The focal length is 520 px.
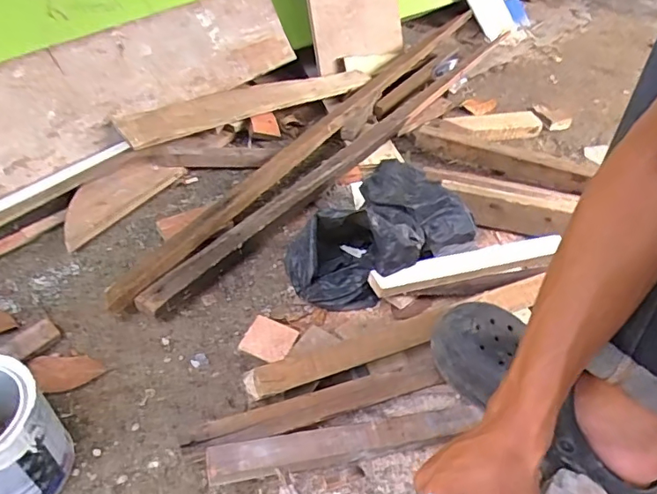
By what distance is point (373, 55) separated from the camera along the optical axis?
1.248 m

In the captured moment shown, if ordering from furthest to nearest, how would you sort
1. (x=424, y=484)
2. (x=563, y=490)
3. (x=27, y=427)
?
(x=563, y=490), (x=27, y=427), (x=424, y=484)

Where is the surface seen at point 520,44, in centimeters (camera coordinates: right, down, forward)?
(62.2, -65.3, 167.9)

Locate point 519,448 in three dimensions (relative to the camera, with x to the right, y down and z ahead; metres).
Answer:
(0.137, 0.144, 0.372)

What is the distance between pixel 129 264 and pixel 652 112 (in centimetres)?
63.2

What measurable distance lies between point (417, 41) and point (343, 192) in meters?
0.840

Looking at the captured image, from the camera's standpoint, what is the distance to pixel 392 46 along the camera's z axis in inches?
54.22

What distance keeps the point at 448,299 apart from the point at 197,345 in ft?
1.173

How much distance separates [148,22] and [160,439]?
650 mm

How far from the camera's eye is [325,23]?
1136 millimetres

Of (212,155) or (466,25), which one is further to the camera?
(466,25)

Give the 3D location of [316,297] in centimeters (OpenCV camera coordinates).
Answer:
(-1.6, 6.9, 71.1)

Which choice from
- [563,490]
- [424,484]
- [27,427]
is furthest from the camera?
[563,490]

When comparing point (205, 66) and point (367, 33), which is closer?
point (205, 66)

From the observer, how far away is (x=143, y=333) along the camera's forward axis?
0.656m

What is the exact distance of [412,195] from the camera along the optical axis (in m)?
0.756

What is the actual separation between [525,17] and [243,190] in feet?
5.260

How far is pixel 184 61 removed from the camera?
0.917 metres

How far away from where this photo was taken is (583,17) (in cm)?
203.8

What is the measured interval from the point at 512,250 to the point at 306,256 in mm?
351

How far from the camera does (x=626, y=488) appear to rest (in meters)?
0.522

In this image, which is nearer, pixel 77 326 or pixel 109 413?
pixel 109 413

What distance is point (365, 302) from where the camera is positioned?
28.91 inches
